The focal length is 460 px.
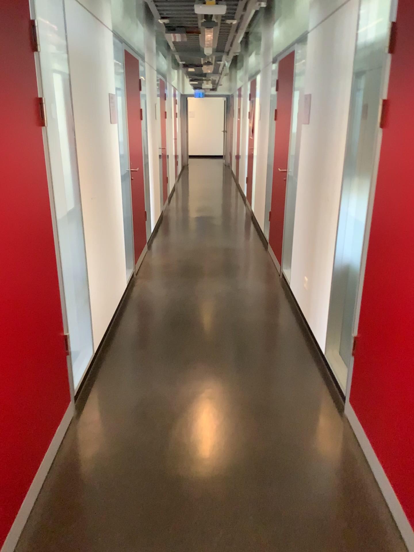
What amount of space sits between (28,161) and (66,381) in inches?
46.0

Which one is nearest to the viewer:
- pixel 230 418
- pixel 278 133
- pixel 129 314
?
pixel 230 418

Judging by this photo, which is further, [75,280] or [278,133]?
[278,133]

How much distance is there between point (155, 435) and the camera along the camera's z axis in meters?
2.34

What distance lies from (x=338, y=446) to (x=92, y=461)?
1194mm

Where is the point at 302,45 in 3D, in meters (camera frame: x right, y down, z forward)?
(0.77, -1.81, 3.69)

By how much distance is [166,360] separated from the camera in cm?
307

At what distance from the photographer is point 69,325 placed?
248 cm

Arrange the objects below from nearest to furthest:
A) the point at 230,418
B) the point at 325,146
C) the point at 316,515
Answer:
the point at 316,515, the point at 230,418, the point at 325,146

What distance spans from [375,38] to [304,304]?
6.30 ft

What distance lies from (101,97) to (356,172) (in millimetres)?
1795

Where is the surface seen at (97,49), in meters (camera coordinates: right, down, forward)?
(-0.72, -1.46, 3.04)

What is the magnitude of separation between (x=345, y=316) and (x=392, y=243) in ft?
2.99

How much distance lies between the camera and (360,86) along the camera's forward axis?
2.44 metres

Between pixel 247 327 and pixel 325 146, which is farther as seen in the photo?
pixel 247 327

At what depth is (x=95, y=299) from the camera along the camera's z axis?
305cm

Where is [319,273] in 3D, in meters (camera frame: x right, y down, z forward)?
(0.79, 0.03, 3.19)

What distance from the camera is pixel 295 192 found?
12.7ft

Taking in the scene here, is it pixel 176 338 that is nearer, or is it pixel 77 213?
pixel 77 213

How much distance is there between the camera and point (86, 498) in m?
1.96

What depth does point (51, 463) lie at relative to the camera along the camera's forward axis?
2.13 meters

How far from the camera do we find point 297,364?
9.84ft

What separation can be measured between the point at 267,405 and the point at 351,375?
1.84 feet
